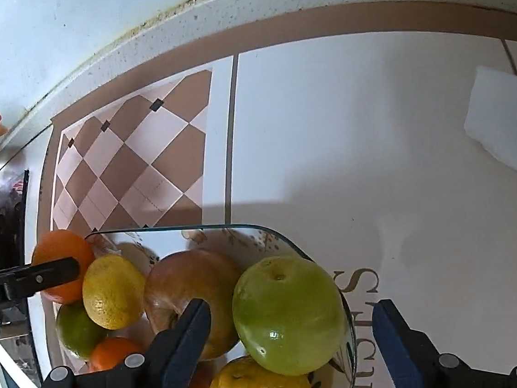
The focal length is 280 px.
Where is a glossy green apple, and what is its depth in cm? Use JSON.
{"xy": [290, 315], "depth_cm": 11.5}
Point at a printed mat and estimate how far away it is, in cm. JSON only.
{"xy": [384, 175], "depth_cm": 16.8}
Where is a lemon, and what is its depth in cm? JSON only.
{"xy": [113, 292], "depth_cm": 16.5}
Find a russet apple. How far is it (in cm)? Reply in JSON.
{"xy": [191, 285], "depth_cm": 13.2}
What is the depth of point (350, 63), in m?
0.177
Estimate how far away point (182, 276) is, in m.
0.134
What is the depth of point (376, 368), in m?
0.163
